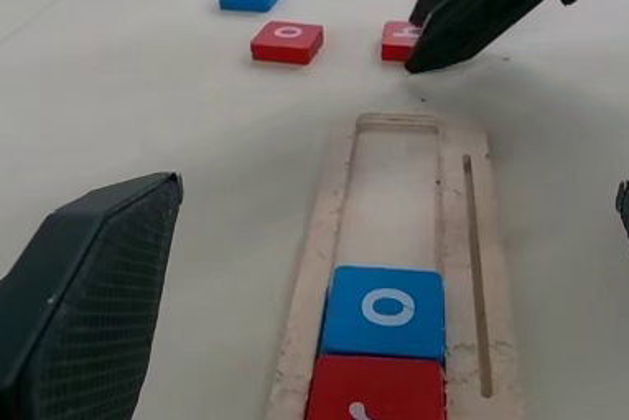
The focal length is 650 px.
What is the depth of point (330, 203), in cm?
22.8
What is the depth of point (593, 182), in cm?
24.1
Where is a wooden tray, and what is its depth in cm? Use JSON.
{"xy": [409, 188], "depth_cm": 23.6}
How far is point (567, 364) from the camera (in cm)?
17.0
